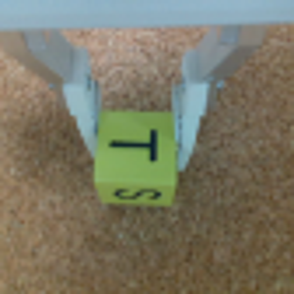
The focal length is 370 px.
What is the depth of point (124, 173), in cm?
14.5
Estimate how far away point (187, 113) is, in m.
0.150
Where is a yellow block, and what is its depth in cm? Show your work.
Location: (134, 162)
Edge pixels: (96, 159), (173, 159)
Apparent size = 173 - 96 = 77 px
Physical size ≈ 3.1 cm
Distance = focal length · physical size / apparent size = 370 · 3.1 / 77 = 14.9 cm
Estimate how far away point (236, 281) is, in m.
0.165
